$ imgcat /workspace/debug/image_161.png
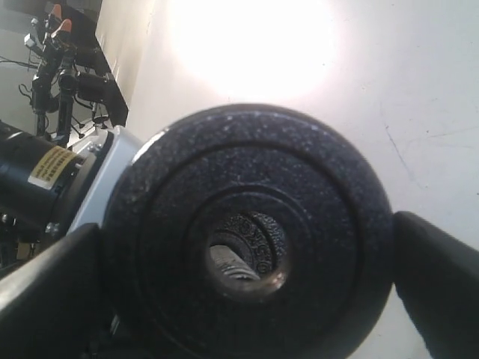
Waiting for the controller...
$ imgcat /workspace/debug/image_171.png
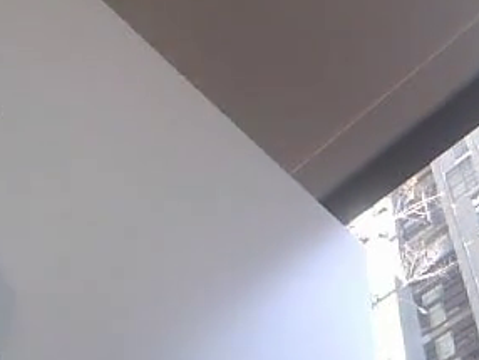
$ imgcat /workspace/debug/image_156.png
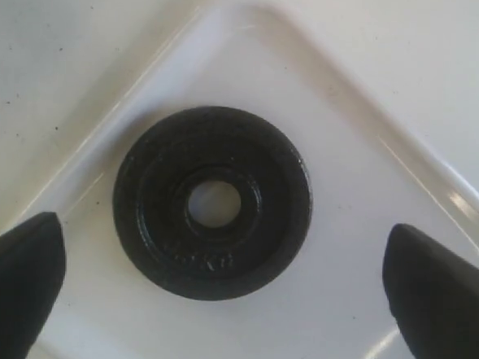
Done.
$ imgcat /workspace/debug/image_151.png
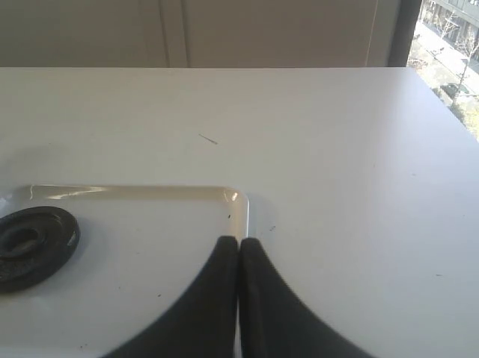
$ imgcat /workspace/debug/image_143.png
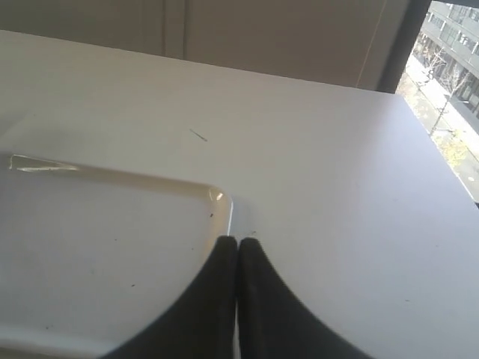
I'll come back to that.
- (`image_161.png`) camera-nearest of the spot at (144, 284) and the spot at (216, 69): the spot at (144, 284)
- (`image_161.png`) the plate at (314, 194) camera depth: 98 millimeters
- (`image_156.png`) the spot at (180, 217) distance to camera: 171 millimeters
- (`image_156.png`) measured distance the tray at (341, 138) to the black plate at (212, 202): 67 millimeters
